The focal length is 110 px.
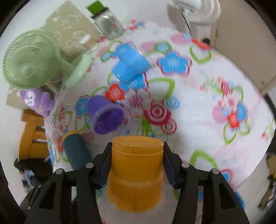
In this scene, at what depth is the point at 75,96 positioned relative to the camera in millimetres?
332

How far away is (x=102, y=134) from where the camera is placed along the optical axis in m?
0.216

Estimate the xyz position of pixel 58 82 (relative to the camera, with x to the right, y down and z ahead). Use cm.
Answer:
(-41.9, -18.5, 42.5)

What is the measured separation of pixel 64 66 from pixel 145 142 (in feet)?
1.390

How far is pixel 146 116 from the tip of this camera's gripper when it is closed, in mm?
99

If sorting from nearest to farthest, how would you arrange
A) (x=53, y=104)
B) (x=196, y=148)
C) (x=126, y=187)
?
(x=126, y=187)
(x=196, y=148)
(x=53, y=104)

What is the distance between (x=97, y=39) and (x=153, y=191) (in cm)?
58.0

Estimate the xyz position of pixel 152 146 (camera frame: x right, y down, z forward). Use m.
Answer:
(0.013, 0.024, 0.088)

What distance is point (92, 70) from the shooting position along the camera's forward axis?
0.326 m

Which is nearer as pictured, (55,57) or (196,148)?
(196,148)

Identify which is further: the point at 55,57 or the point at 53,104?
the point at 53,104

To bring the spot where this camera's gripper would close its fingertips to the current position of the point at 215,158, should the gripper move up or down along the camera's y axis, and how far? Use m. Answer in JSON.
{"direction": "down", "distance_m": 0.040}

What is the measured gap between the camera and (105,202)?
0.686 ft

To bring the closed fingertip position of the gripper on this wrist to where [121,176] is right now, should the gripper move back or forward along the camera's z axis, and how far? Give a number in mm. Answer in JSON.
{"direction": "back", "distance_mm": 46}

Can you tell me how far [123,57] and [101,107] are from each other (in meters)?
0.117

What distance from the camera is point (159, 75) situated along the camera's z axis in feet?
0.740

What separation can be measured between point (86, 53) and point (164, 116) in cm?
43.1

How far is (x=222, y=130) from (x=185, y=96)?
10.3 cm

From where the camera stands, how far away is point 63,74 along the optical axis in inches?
15.22

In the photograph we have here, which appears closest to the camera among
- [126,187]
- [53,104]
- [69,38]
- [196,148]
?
[126,187]

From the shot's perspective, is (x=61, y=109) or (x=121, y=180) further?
(x=61, y=109)

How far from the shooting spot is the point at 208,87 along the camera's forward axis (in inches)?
7.03

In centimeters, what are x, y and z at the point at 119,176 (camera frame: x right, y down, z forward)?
(-1.6, 5.2, 8.4)

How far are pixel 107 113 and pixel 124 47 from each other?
9.05 inches

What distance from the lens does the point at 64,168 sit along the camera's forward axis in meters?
0.291

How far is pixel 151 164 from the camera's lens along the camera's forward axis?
0.084m

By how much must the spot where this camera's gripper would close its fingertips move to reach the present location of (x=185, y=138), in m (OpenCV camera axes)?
(0.088, 0.001, 0.051)
